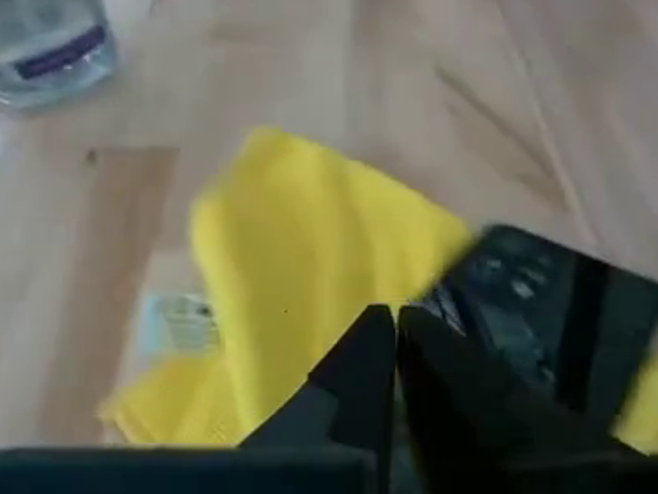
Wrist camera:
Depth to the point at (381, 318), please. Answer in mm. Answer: 98mm.
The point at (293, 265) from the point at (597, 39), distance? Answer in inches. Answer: 10.4in.
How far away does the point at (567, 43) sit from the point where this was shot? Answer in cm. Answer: 35.0cm.
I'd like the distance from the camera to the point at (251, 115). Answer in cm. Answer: 31.4cm.
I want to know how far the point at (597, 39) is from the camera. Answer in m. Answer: 0.352m.
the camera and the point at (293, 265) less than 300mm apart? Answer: Yes.
